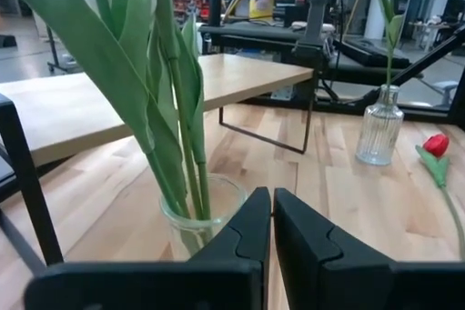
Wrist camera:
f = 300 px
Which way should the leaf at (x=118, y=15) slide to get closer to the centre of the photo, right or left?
right
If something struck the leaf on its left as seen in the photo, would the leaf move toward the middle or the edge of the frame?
the middle
